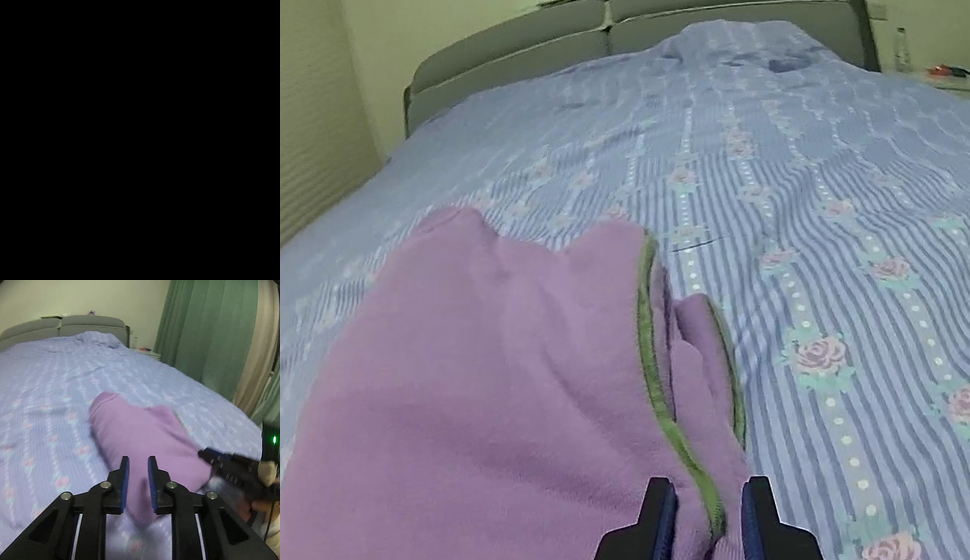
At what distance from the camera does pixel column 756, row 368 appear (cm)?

17.3 centimeters

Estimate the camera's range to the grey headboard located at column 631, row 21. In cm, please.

154.9 centimeters

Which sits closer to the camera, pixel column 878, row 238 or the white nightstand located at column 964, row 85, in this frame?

Pixel column 878, row 238

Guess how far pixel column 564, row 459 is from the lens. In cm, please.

12.5 centimeters

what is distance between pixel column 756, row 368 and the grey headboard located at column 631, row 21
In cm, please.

170.1 centimeters

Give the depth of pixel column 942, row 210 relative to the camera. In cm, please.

25.0 centimeters

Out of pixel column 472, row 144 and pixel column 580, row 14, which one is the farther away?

Pixel column 580, row 14

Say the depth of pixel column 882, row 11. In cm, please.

151.5 centimeters

